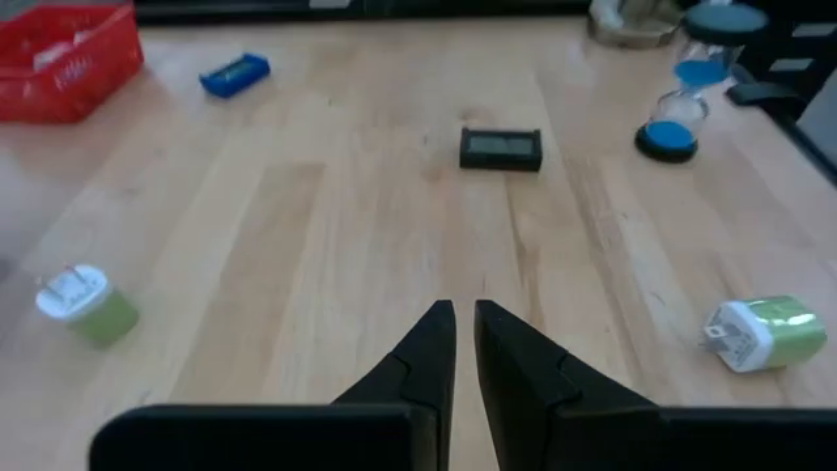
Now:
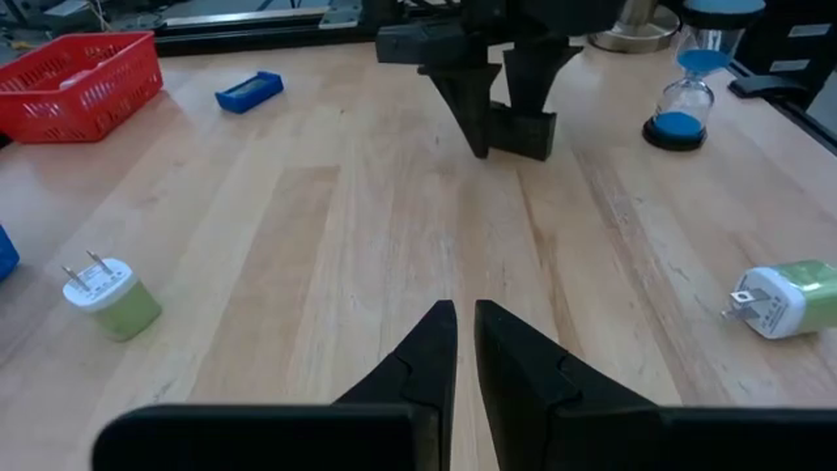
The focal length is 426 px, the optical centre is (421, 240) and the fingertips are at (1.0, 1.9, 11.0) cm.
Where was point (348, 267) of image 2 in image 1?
[328, 277]
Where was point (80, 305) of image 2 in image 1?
[54, 316]
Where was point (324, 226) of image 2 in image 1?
[307, 231]
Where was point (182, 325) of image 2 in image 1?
[160, 331]
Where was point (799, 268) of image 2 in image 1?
[772, 306]
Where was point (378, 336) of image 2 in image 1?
[356, 350]
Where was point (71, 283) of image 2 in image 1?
[44, 293]
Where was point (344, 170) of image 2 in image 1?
[330, 169]
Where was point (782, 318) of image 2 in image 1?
[751, 355]
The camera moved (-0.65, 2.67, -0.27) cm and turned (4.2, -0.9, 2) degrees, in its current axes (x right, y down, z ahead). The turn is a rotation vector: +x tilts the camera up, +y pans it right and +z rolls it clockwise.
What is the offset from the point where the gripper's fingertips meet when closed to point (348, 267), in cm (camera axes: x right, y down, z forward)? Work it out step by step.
Same point in image 1: (328, 277)
Lens distortion: small
With the camera's turn undone = (328, 277) rotated by (-4.2, 0.9, -2) degrees = (336, 312)
Shift in y = 312 - 267 = 45 px
Pixels from centre = 312 - 240 = 72 px
Depth = (focal length × move down - pixels from centre × move ahead) / shift = (426 × 2.67 - 72 × (-0.27)) / 45 = (1137.42 - (-19.44)) / 45 = 1156.86 / 45 = 25.7 cm
Right of the camera = (x - centre x) × depth / focal length = (348 - 421) × 25.7 / 426 = -4.4 cm
Down from the camera = (y - centre y) × depth / focal length = (267 - 240) × 25.7 / 426 = 1.6 cm
Offset = (right, down, depth) - fingertips = (-4.4, 1.6, 25.7) - (1.0, 1.9, 11.0) = (-5.4, -0.3, 14.7) cm
Is that point where the fingertips would close? no
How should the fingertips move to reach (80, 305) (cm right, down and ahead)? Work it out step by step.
Same point in image 1: (54, 316)
Lens distortion: small
With the camera's turn undone = (54, 316) rotated by (-4.2, 0.9, -2) degrees = (63, 360)
Shift in y = 360 - 305 = 55 px
Pixels from centre = 360 - 240 = 120 px
Depth = (focal length × move down - pixels from centre × move ahead) / shift = (426 × 2.67 - 120 × (-0.27)) / 55 = (1137.42 - (-32.4)) / 55 = 1169.82 / 55 = 21.3 cm
Right of the camera ≈ -17.3 cm
Down from the camera ≈ 3.3 cm
Offset = (right, down, depth) - fingertips = (-17.3, 3.3, 21.3) - (1.0, 1.9, 11.0) = (-18.3, 1.4, 10.3) cm
Is that point where the fingertips would close? no
